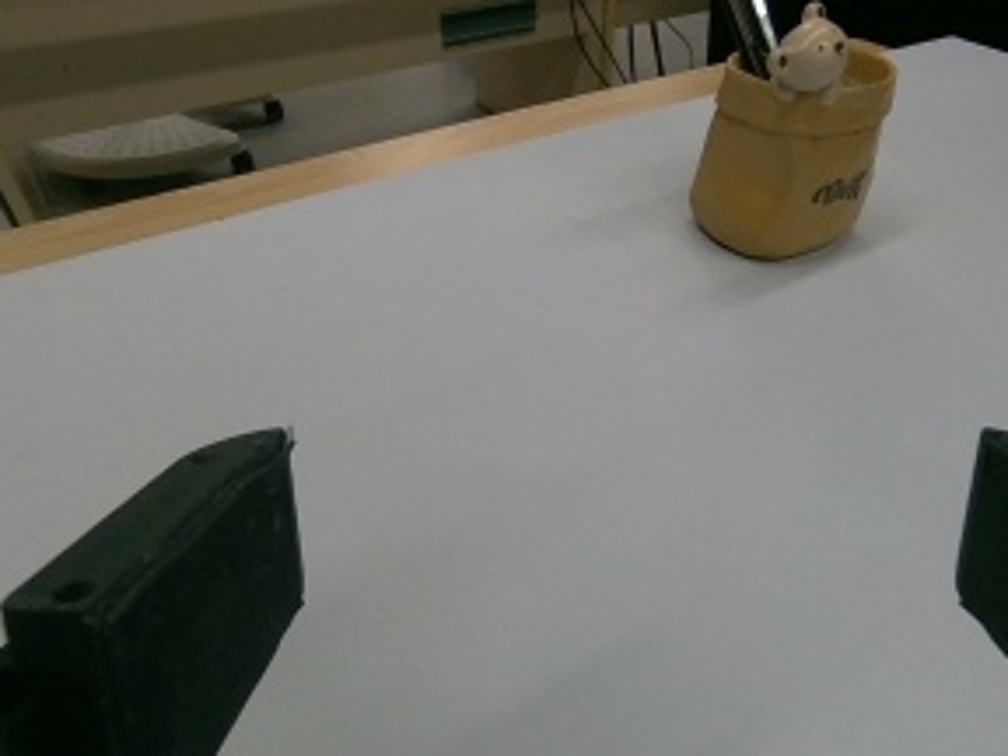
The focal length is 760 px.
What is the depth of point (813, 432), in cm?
27.0
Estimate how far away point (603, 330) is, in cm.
31.6
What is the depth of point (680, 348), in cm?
30.6
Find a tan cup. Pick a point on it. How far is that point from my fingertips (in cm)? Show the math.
Where the fingertips would meet: pixel (619, 462), depth ≈ 11.2 cm
Tan cup: pixel (782, 176), depth ≈ 32.9 cm
Ahead = object depth − fingertip depth = 32.9 − 11.2 = 21.7 cm
Right of the fingertips ≈ 9.2 cm
Down from the fingertips ≈ -11.2 cm
Distance = √(ahead² + right² + down²) = √(21.7² + 9.2² + (-11.2)²) = 26.1 cm
